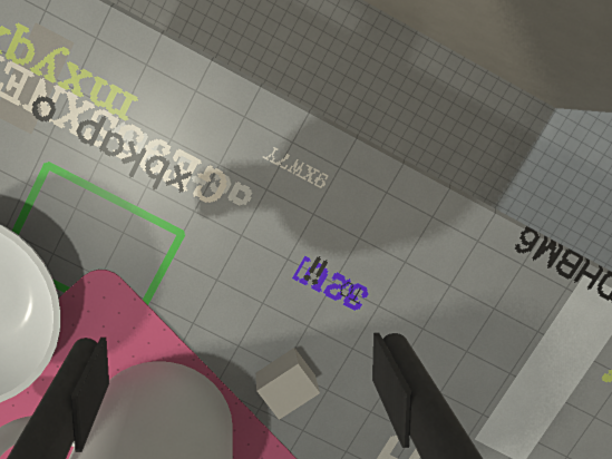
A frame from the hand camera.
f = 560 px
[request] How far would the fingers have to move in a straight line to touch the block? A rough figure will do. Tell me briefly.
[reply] Looks like 135 mm.
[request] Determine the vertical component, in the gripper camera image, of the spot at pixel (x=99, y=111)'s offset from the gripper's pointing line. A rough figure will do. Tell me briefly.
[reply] Looks like 52 mm up.
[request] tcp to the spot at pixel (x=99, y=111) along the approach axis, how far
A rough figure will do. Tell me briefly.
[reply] Around 130 mm forward.
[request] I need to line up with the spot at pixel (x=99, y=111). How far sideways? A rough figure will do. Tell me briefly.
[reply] Around 64 mm to the left.
